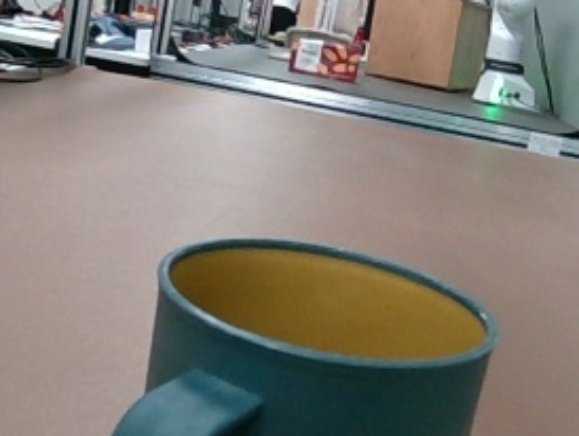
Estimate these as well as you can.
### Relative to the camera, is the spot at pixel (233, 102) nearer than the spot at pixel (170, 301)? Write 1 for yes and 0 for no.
0

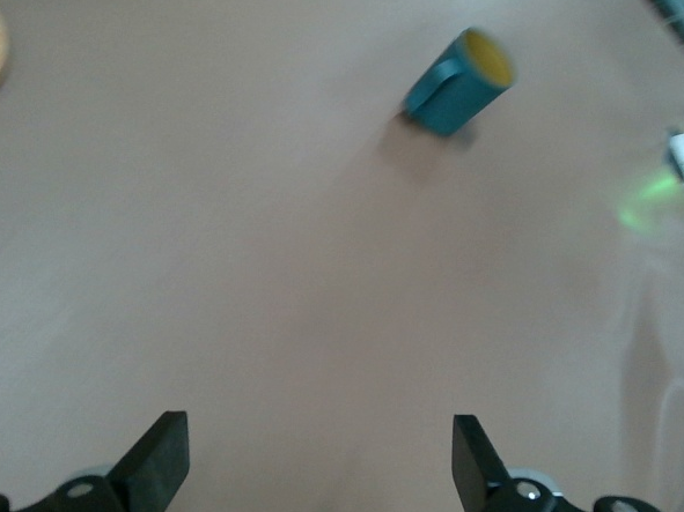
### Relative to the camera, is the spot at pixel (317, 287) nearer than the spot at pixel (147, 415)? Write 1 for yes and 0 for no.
0

